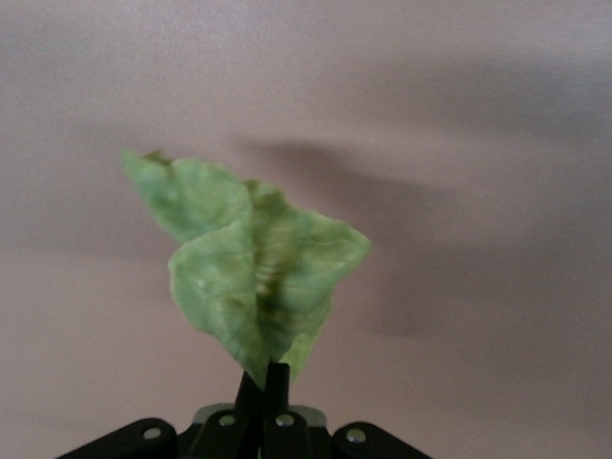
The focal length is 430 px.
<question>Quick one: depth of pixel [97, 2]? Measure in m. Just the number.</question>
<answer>0.233</answer>
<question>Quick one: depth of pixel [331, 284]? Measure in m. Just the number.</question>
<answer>0.149</answer>
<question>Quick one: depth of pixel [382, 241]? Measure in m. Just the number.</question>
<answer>0.272</answer>
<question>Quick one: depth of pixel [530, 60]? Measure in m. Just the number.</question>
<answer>0.227</answer>
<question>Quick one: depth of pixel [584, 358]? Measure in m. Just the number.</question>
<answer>0.292</answer>
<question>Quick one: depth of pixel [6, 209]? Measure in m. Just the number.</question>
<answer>0.285</answer>
